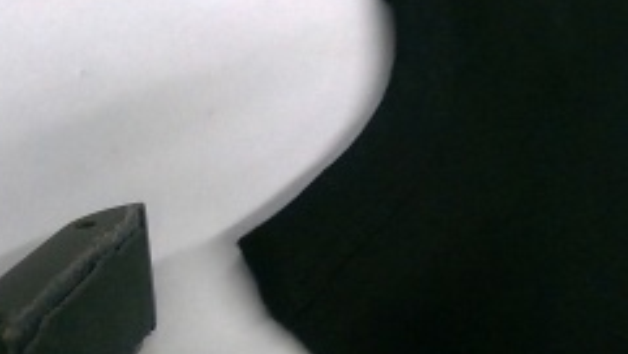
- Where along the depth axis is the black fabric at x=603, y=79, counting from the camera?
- 16.1 cm
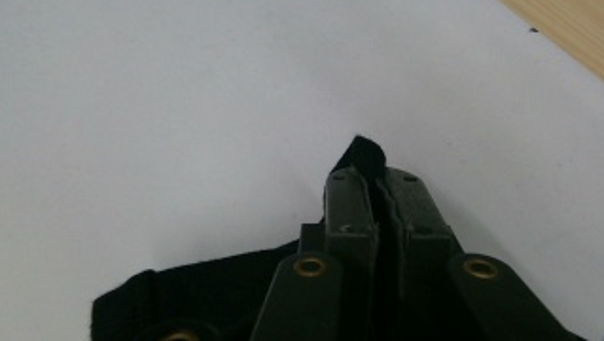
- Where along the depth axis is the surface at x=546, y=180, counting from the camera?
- 14.0 cm
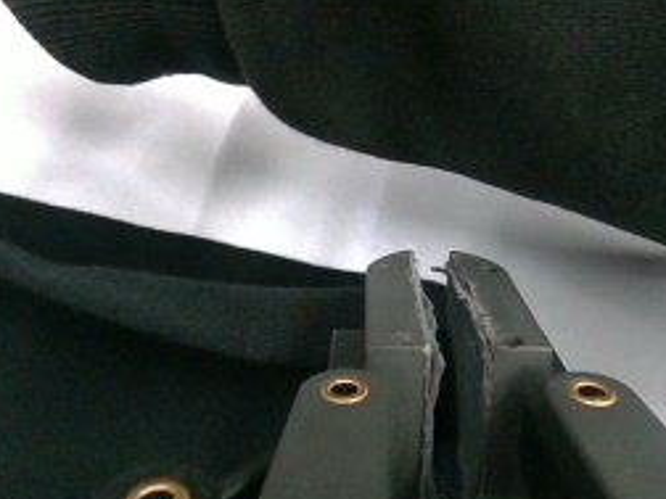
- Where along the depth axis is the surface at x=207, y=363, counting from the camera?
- 13.6 cm
